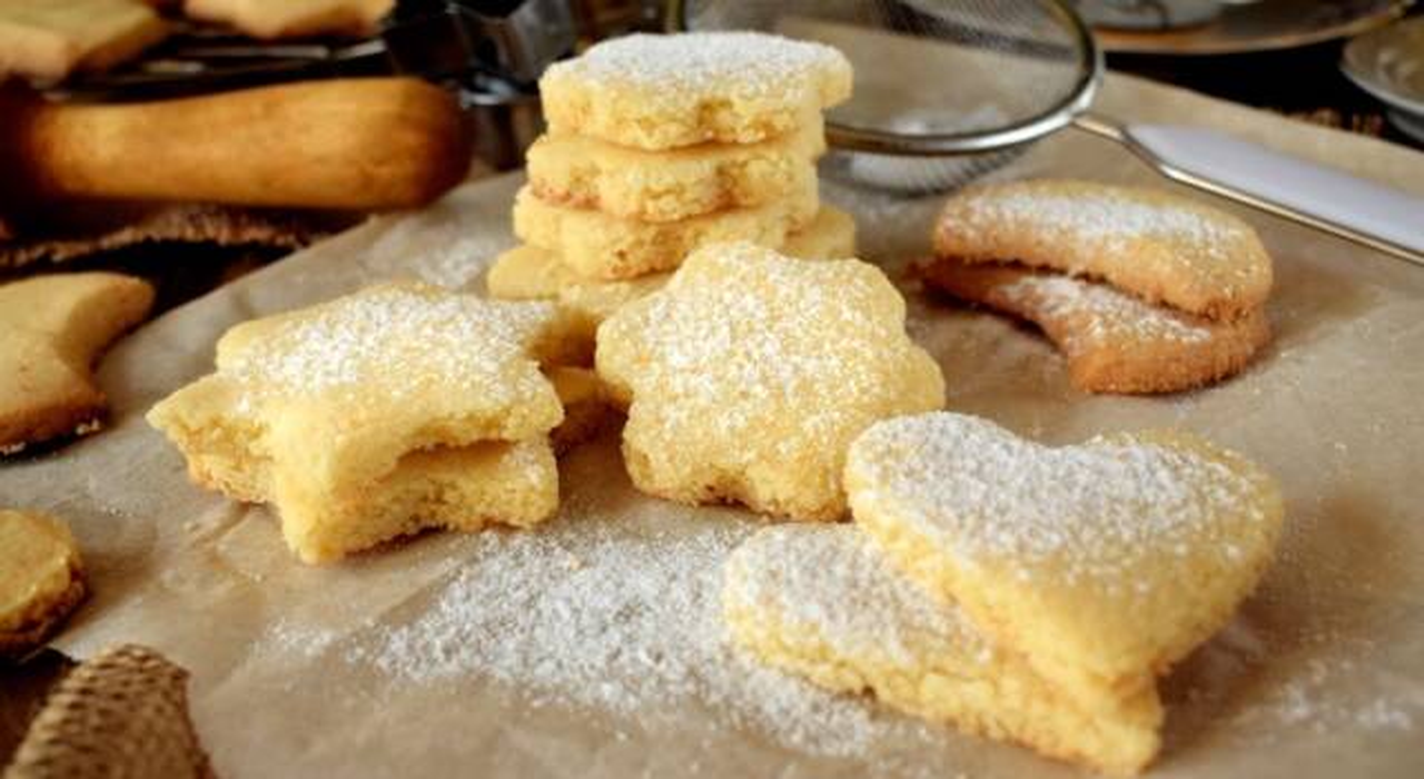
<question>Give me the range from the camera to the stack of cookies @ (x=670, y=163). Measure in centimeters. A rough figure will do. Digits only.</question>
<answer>37</answer>
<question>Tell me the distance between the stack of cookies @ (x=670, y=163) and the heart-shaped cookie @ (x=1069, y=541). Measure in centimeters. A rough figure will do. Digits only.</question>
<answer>11</answer>
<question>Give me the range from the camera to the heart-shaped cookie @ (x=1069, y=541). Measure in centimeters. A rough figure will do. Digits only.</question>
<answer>29</answer>
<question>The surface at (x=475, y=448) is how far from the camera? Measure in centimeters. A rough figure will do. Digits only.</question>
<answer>34</answer>
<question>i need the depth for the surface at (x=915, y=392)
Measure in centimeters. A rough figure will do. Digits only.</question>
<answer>34</answer>
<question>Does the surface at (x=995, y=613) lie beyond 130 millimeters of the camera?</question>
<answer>yes</answer>
